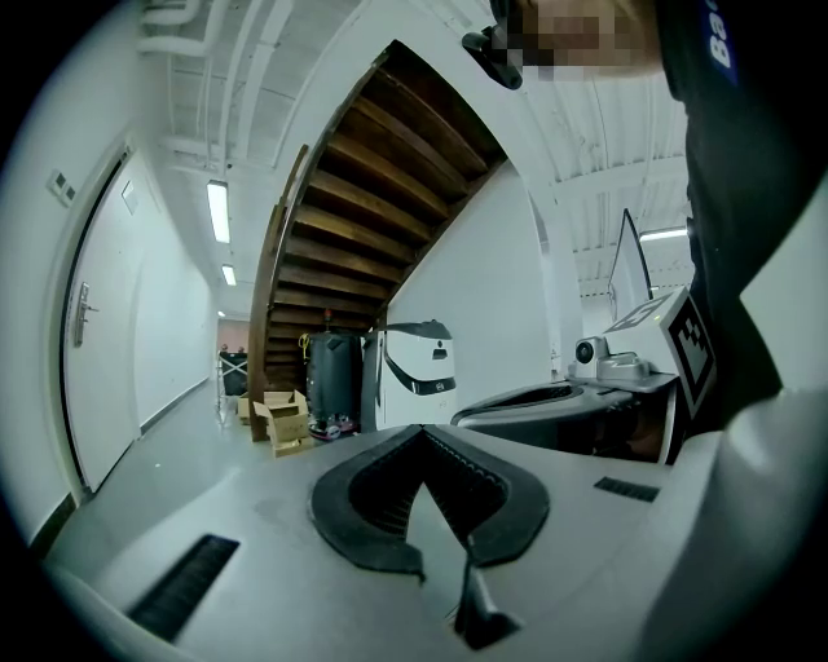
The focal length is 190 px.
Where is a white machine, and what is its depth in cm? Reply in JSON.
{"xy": [409, 384], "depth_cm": 124.1}
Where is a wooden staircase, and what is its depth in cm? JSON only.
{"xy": [406, 153], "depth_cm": 108.9}
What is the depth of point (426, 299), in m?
1.893
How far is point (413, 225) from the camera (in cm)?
159.9
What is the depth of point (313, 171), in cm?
92.3
